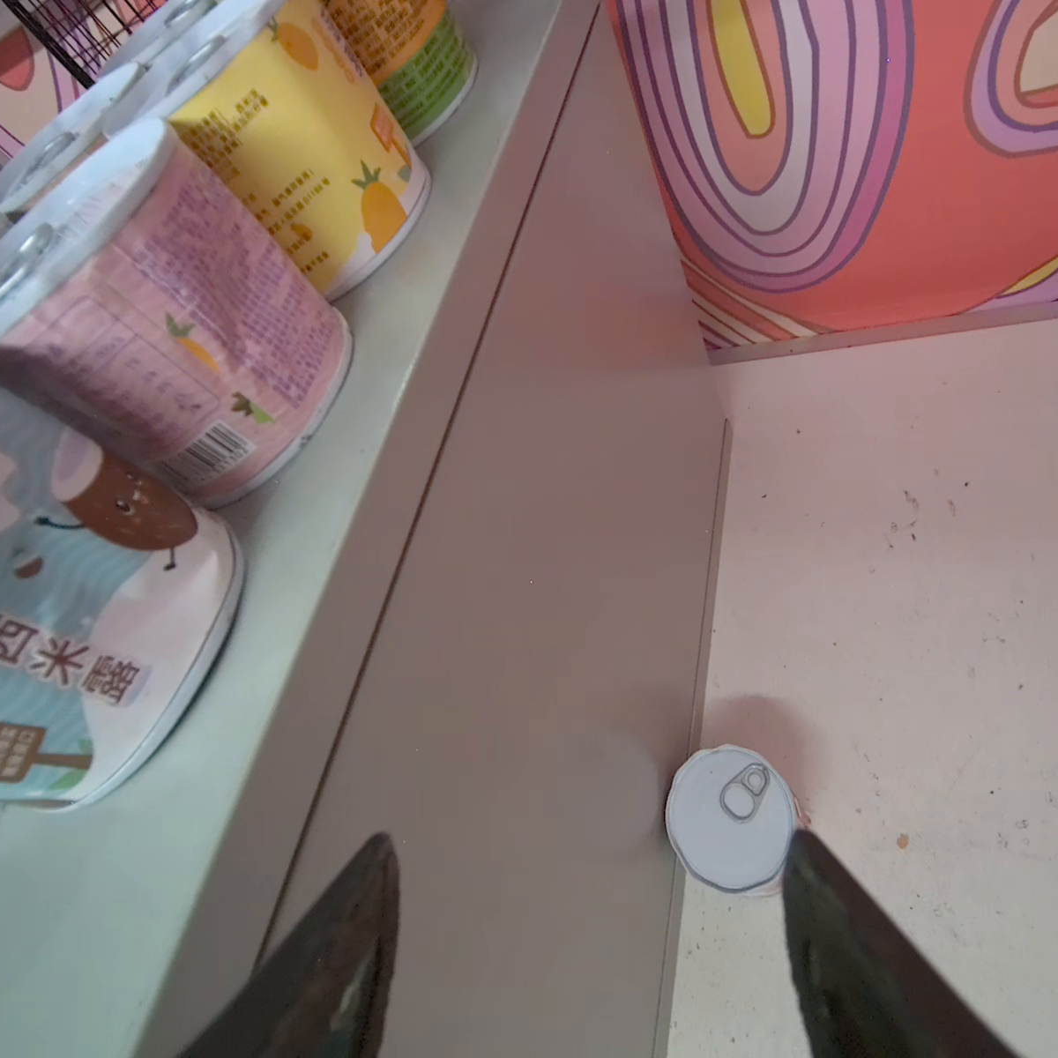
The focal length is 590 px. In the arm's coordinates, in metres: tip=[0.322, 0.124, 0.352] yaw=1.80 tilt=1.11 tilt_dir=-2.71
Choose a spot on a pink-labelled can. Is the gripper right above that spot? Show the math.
Pink-labelled can: at (134, 310)
Spot straight below the gripper: (794, 936)
Error right in the picture ≈ -0.080 m
Error up in the picture ≈ 0.102 m
Picture right, in the arm's axes = (cos(yaw), sin(yaw)) = (cos(1.80), sin(1.80)) = (-0.227, 0.974)
Picture up, in the arm's axes = (-sin(yaw), cos(yaw)) = (-0.974, -0.227)
Move = error right × picture right + error up × picture up = -0.080 × (-0.227, 0.974) + 0.102 × (-0.974, -0.227) = (-0.081, -0.101) m
New position = tip + move = (0.322, 0.124) + (-0.081, -0.101) = (0.241, 0.023) m
Distance to move = √((-0.081)² + (-0.101)²) = 0.129 m
Lined up (within 0.02 m)? 0.129 ≥ 0.02, so no
